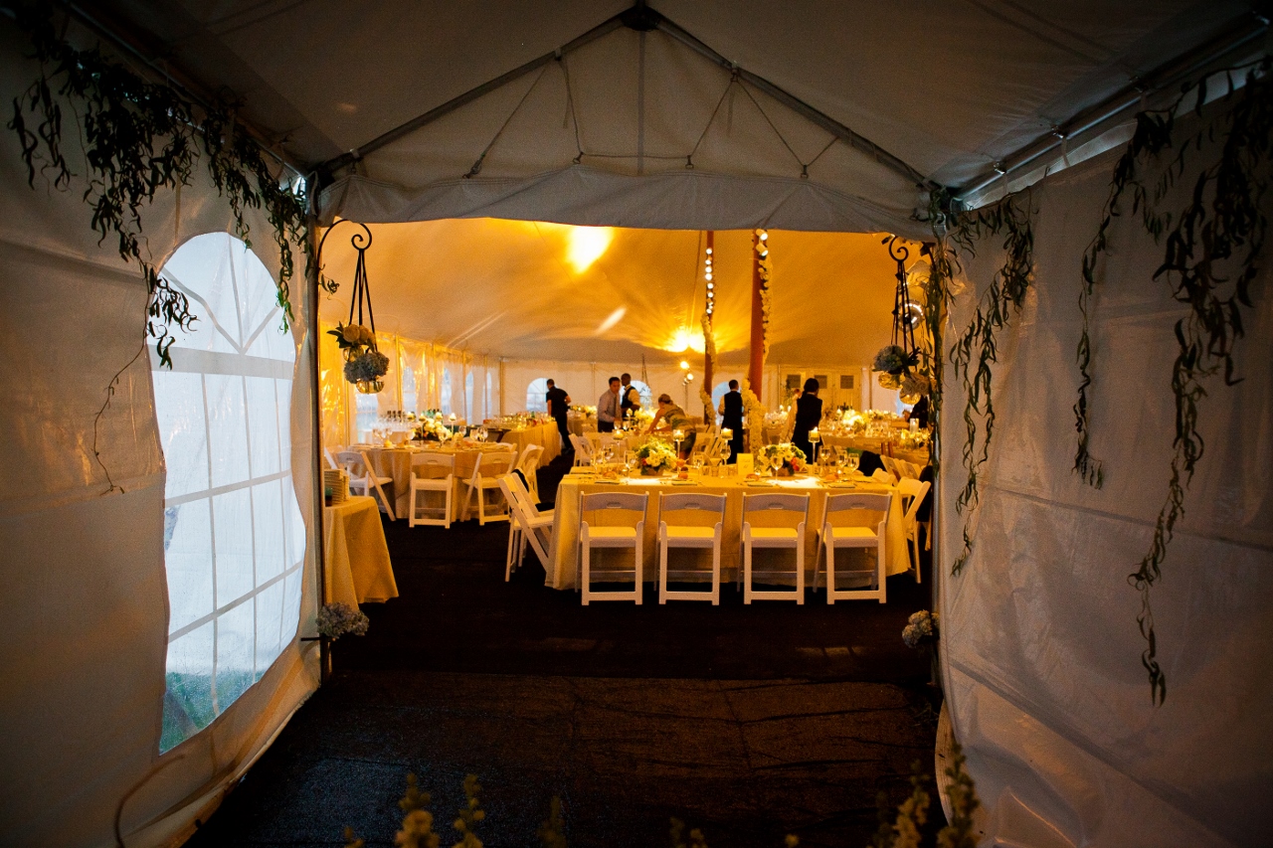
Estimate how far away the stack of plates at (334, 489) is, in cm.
473.4
